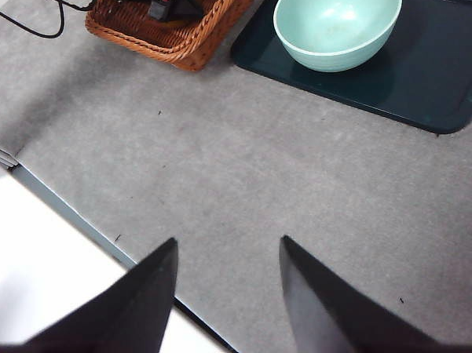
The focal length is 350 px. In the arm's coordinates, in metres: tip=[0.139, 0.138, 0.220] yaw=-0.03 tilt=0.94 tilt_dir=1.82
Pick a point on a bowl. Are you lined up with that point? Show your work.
Bowl: pixel (333, 21)
Going straight down, the gripper lands at: (315, 316)
Gap right in the image ~ 0.058 m
Gap up in the image ~ 0.301 m
Image right, in the arm's axes = (cos(yaw), sin(yaw)) = (cos(-0.03), sin(-0.03)) = (1.000, -0.030)
Image up, in the arm's axes = (-sin(yaw), cos(yaw)) = (0.030, 1.000)
Move = gap right * image right + gap up * image up = 0.058 * (1.000, -0.030) + 0.301 * (0.030, 1.000) = (0.067, 0.299) m
New position = tip + move = (0.139, 0.138) + (0.067, 0.299) = (0.206, 0.437) m
Length of the move = sqrt(0.067**2 + 0.299**2) = 0.306 m
Lined up (within 0.02 m)? 0.306 >= 0.02, so no
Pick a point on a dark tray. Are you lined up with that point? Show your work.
Dark tray: pixel (415, 82)
Going straight down, the gripper lands at: (315, 316)
Gap right in the image ~ 0.120 m
Gap up in the image ~ 0.206 m
Image right, in the arm's axes = (cos(yaw), sin(yaw)) = (cos(-0.03), sin(-0.03)) = (1.000, -0.030)
Image up, in the arm's axes = (-sin(yaw), cos(yaw)) = (0.030, 1.000)
Move = gap right * image right + gap up * image up = 0.120 * (1.000, -0.030) + 0.206 * (0.030, 1.000) = (0.126, 0.202) m
New position = tip + move = (0.139, 0.138) + (0.126, 0.202) = (0.265, 0.340) m
Length of the move = sqrt(0.126**2 + 0.202**2) = 0.238 m
Lined up (within 0.02 m)? 0.238 >= 0.02, so no
